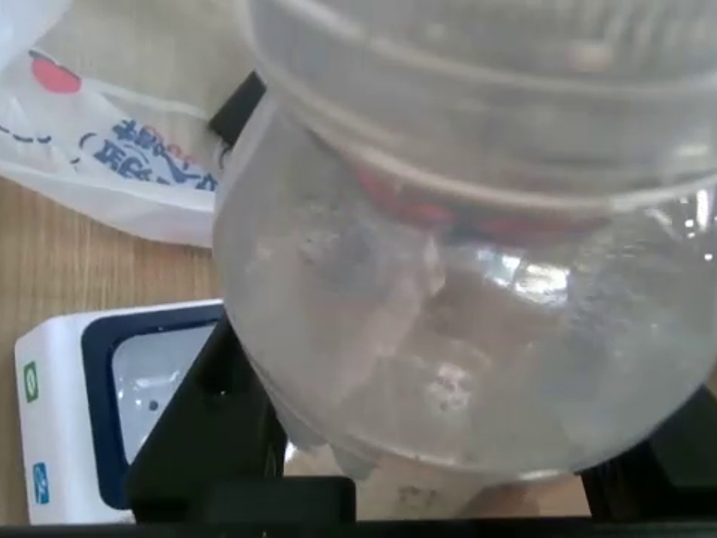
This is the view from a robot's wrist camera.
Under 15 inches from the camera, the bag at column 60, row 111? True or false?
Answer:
true
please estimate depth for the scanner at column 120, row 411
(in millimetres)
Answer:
The scanner at column 120, row 411 sits about 222 millimetres away.
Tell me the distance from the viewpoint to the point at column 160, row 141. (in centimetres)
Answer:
I'd estimate 34.0 centimetres.
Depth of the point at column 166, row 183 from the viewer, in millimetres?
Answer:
Approximately 326 millimetres.
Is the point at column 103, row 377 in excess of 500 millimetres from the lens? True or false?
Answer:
false
